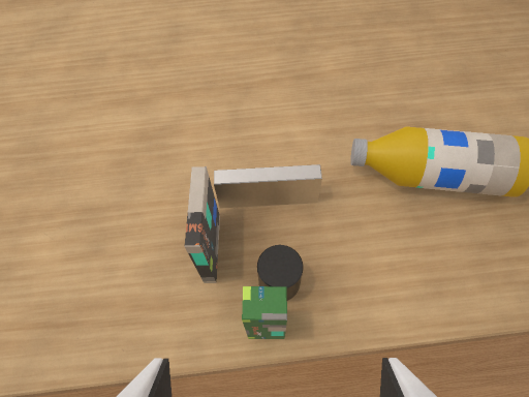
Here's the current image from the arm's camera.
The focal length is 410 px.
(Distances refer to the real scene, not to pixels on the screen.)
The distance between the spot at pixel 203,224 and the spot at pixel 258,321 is 9.0 cm.
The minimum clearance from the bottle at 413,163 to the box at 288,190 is 4.1 cm.
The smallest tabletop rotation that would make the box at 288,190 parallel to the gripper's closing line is 3 degrees.
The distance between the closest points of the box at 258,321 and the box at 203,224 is 4.5 cm.
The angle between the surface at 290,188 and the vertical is 0 degrees.
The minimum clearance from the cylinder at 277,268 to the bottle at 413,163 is 12.5 cm.
